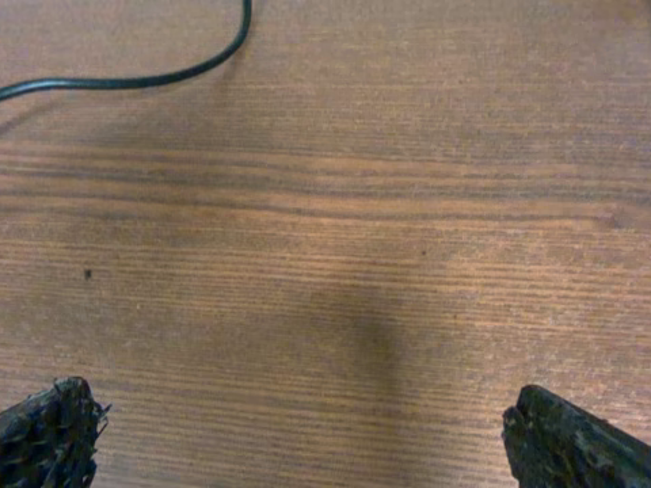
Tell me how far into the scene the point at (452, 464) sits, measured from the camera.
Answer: The camera is 138 mm from the point at (452, 464).
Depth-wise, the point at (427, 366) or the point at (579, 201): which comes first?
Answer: Looks like the point at (427, 366).
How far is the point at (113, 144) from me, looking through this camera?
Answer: Close to 205 mm.
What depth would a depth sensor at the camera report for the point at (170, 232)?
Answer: It's 182 mm away.
